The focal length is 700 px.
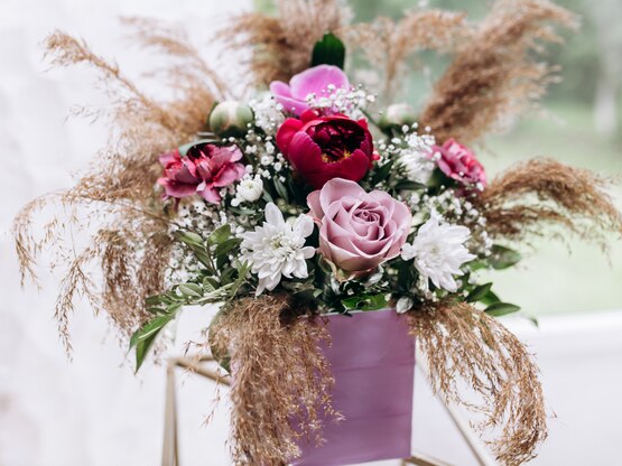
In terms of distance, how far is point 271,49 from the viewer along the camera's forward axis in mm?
923

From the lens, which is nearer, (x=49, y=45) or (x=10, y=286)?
(x=49, y=45)

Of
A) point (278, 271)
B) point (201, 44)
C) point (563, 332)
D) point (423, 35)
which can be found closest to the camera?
point (278, 271)

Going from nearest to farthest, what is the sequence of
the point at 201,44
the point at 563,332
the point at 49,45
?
the point at 49,45
the point at 201,44
the point at 563,332

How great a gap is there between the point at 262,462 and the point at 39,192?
0.78 m

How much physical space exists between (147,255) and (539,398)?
417 millimetres

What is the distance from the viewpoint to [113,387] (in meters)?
1.27

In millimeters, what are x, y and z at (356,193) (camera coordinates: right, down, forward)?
(44, -38, 668)

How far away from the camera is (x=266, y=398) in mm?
588

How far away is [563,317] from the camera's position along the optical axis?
179 cm

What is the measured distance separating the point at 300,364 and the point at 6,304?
84 centimetres

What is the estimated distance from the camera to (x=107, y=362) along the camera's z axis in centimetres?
125

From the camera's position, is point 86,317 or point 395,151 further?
point 86,317

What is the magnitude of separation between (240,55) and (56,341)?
0.61 meters

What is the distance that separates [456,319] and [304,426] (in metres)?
0.18

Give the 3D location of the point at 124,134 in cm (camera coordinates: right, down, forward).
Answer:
(-21, -11, 78)

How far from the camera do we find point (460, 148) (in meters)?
0.81

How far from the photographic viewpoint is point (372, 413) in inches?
29.2

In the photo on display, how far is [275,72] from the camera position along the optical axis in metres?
0.92

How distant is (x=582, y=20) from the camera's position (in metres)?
1.73

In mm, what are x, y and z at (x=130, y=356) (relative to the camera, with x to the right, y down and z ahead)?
(-318, 218, 1225)

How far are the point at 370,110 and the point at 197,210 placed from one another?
28 cm

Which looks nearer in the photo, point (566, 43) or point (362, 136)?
point (362, 136)
